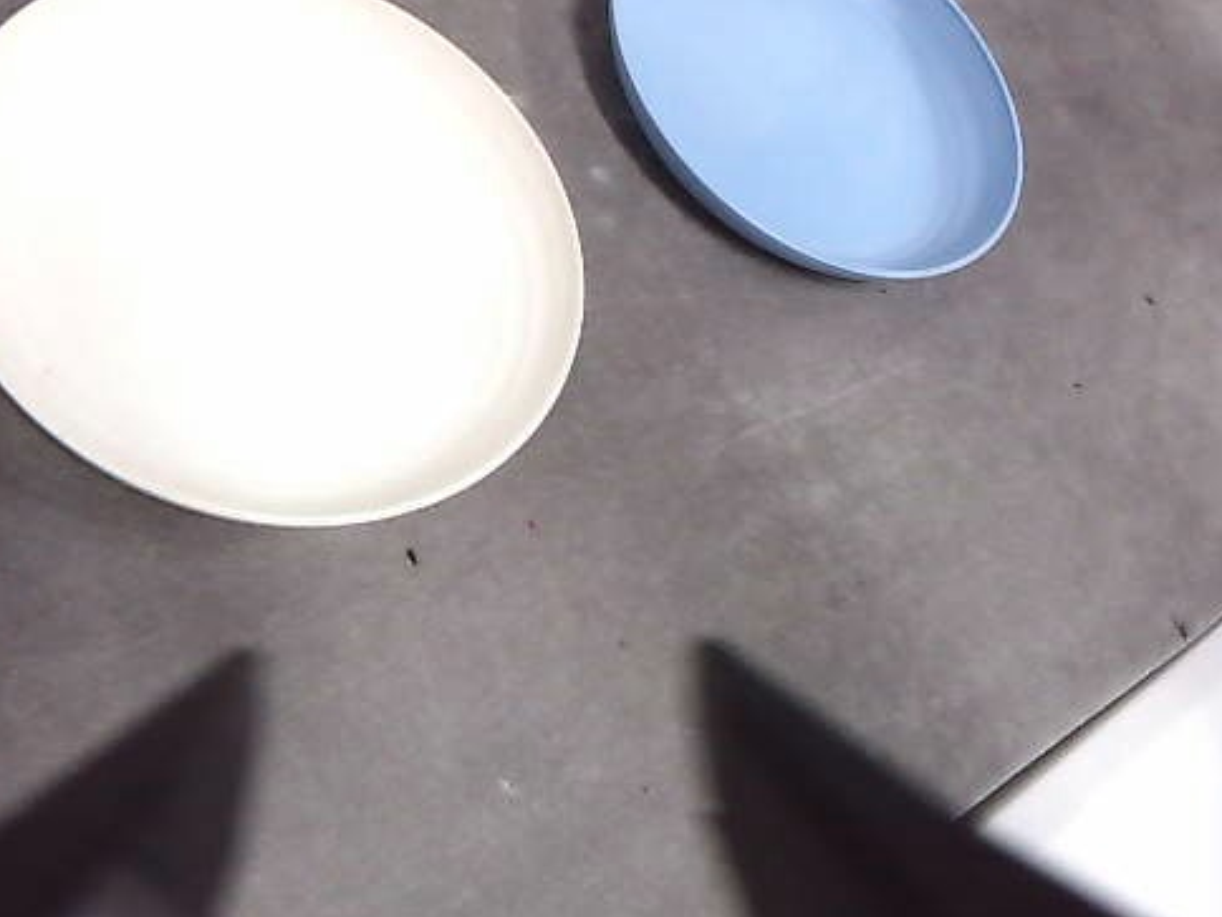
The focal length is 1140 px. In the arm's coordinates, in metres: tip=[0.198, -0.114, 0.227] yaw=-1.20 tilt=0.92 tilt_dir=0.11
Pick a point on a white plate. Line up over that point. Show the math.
White plate: at (256, 233)
Where the gripper would land: (231, 899)
Offset right in the picture ≈ -0.014 m (measured in the arm's xy plane; from this camera angle, the point appears right of the landing spot)
Offset up in the picture ≈ 0.198 m
Picture right, in the arm's axes = (cos(yaw), sin(yaw)) = (cos(-1.20), sin(-1.20)) = (0.362, -0.932)
Picture up, in the arm's axes = (-sin(yaw), cos(yaw)) = (0.932, 0.362)
Move = offset right × picture right + offset up × picture up = -0.014 × (0.362, -0.932) + 0.198 × (0.932, 0.362) = (0.179, 0.085) m
Goal = tip + move = (0.198, -0.114) + (0.179, 0.085) = (0.377, -0.029) m
Distance to move = √(0.179² + 0.085²) = 0.198 m
Lined up already (within 0.02 m)? 0.198 ≥ 0.02, so no
